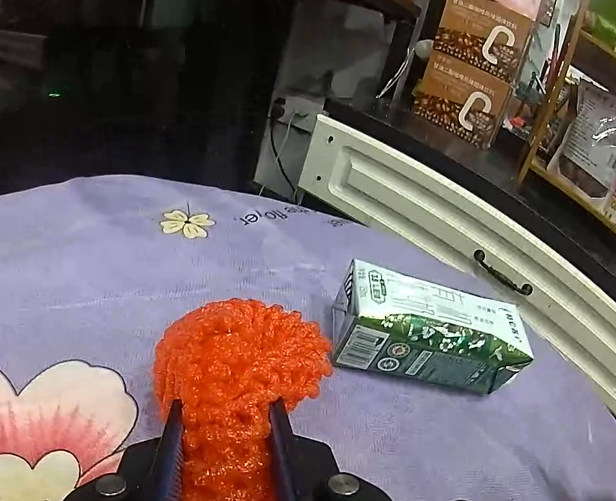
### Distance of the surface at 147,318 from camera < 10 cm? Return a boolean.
false

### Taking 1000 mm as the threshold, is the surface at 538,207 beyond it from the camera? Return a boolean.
false

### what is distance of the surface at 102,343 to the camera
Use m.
around 0.178 m

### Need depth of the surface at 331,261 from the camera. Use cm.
around 29.7 cm

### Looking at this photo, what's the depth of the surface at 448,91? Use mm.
around 772 mm

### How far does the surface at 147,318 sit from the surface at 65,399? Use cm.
around 6.6 cm

